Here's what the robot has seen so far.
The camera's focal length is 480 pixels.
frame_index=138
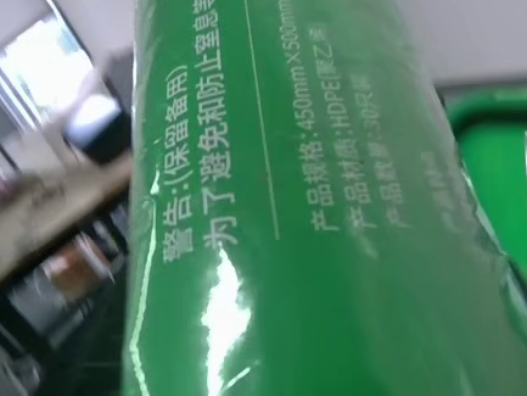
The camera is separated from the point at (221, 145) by 6.3 cm.
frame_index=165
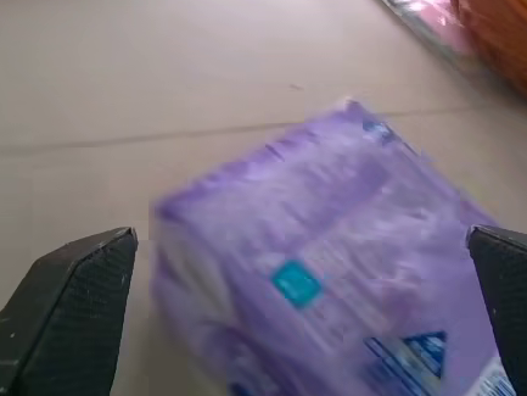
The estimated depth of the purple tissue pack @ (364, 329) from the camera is 12.1 cm.
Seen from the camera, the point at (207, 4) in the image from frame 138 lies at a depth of 7.6 cm.
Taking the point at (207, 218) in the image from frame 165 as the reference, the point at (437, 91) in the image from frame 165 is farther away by 20.4 cm.
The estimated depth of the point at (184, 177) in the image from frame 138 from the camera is 6.3 cm.
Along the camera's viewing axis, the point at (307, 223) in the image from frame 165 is 14.1 cm out.
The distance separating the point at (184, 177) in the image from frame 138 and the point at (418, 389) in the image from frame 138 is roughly 4.0 cm.
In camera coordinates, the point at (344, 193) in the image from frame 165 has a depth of 15.3 cm.
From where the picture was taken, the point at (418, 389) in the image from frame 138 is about 5.9 cm away.
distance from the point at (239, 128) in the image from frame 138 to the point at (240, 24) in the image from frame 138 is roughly 1.9 cm
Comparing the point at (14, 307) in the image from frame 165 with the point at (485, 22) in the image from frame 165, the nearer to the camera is the point at (14, 307) in the image from frame 165.
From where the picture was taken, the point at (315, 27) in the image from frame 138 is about 7.2 cm away.
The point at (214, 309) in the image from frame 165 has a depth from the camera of 13.7 cm.
